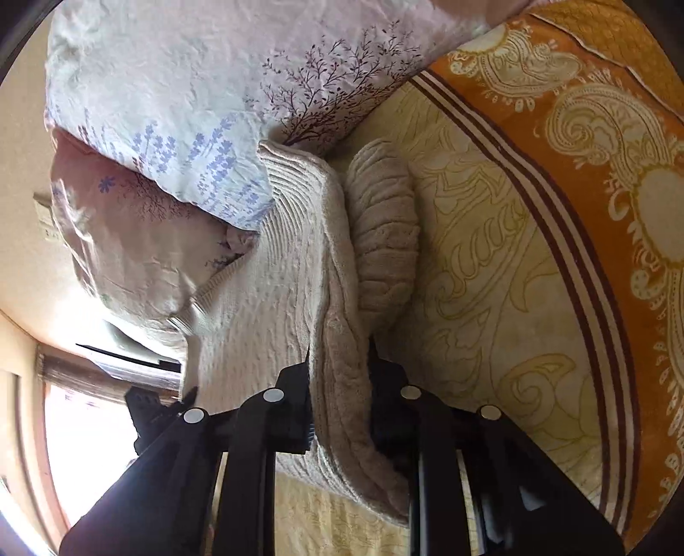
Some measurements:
At what distance from the camera does point x=250, y=406 appear? Measure in cm. Round it.
=> 7 cm
What is the distance between the camera and the rolled sleeve at pixel x=385, y=231? Measure in cm. Round it.
=> 11 cm
What's the 3D distance point x=172, y=154 to point x=426, y=260? Measure in cm. Round it.
=> 22 cm
